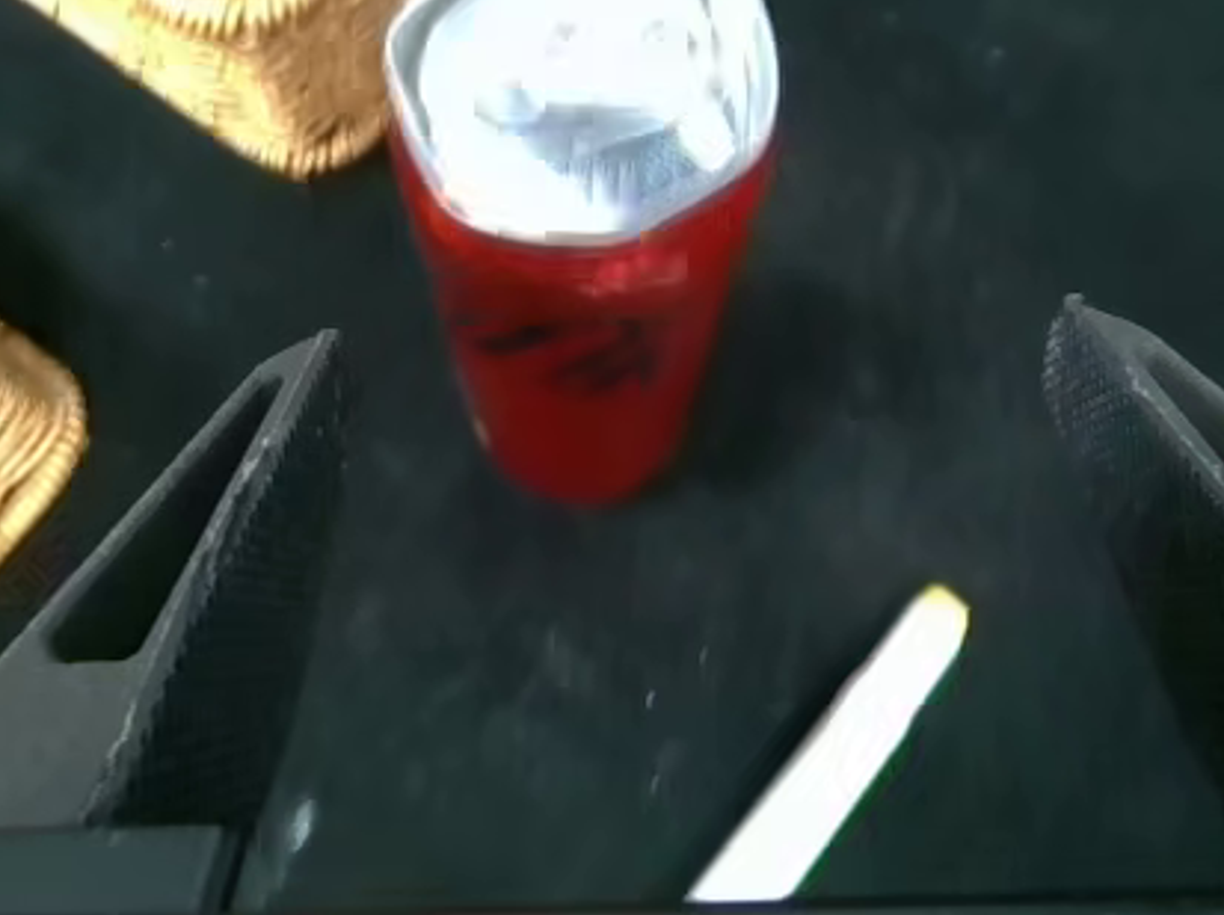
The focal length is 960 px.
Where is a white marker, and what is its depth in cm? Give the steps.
Position in the image: (780, 839)
Edge pixels: (809, 738), (871, 784)
Size in pixels = sqrt((871 - 809)^2 + (784 - 738)^2) = 77 px
Real size: about 1.8 cm
Depth = focal length * real size / size in pixels = 960 * 1.8 / 77 = 22.4 cm
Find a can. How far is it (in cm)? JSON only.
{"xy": [576, 45], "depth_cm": 13.1}
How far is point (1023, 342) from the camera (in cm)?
28.2
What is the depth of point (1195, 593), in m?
0.091
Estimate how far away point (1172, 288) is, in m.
0.291
